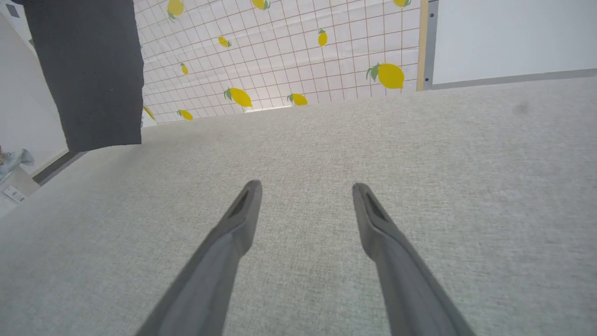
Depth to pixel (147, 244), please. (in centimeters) 19.9
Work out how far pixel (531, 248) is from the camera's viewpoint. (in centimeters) 12.2
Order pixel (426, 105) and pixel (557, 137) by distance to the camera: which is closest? pixel (557, 137)
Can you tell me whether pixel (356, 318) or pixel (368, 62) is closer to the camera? pixel (356, 318)
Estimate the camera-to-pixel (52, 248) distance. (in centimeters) 23.4
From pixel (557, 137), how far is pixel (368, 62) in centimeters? 65.1
